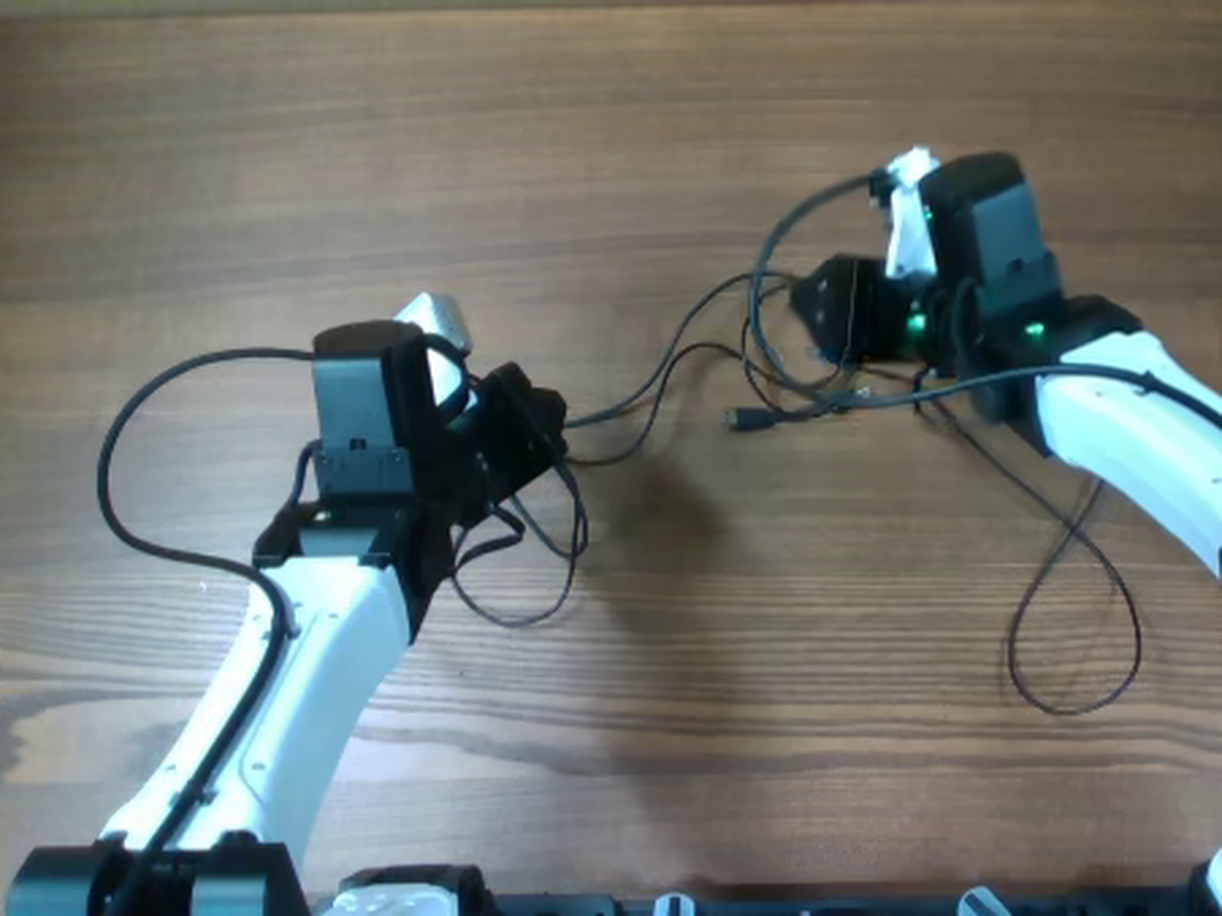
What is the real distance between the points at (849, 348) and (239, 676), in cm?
41.2
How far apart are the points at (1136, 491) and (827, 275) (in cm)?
28.8
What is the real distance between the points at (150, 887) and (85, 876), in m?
0.03
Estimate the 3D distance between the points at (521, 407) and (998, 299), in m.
0.29
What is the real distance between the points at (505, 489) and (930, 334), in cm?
27.9
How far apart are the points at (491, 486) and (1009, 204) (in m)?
0.34
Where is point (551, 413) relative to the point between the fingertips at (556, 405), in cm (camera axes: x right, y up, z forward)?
-0.1, -0.7, -1.7
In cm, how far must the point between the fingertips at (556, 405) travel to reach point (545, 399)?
1.9
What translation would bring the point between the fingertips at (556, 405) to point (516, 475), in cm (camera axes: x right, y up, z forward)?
-0.9, -5.0, -8.9
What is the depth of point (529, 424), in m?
0.75
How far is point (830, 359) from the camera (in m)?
0.81
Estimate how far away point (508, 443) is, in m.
0.75
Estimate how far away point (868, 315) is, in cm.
78.2
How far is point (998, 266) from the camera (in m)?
0.68
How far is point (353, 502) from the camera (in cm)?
65.3
